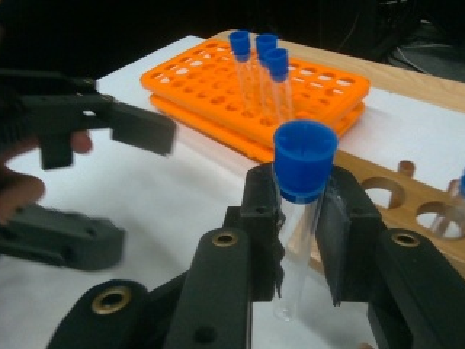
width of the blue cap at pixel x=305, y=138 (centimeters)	1.3
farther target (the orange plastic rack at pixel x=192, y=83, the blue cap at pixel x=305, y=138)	orange plastic rack
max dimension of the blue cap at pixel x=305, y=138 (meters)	0.021
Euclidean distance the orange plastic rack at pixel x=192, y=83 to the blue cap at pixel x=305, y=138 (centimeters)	30.0
